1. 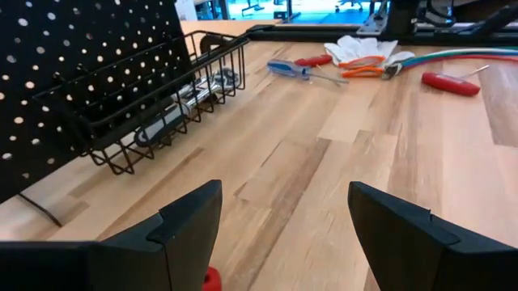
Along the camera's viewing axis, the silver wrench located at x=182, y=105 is 353 mm out.
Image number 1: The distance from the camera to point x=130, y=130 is 312 mm.
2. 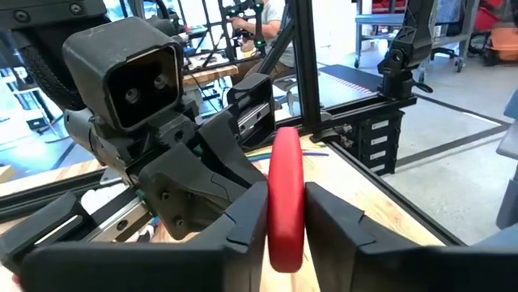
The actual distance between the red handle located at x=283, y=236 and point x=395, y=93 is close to 638 mm.
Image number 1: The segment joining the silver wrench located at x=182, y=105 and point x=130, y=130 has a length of 75 mm.
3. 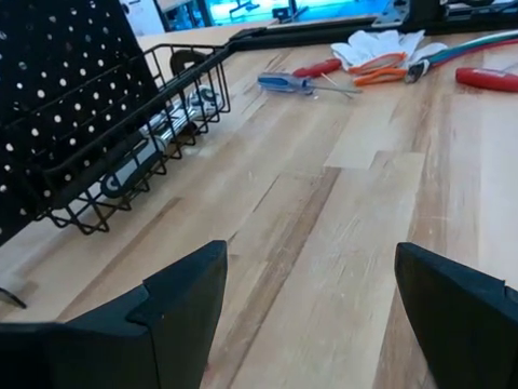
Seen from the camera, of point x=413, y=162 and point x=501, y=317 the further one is point x=413, y=162.
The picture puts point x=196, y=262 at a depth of 89 mm.
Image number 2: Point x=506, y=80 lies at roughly 2804 mm from the camera.
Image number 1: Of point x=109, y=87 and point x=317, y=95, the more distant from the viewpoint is point x=317, y=95.
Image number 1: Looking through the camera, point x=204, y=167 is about 306 mm away.
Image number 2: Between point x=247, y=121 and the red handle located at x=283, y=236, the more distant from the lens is point x=247, y=121.
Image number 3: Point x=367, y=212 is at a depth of 273 mm.
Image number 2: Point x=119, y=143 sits 152 mm from the camera.
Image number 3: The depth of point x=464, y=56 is 467 mm.
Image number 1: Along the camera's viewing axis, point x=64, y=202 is 283 mm out.
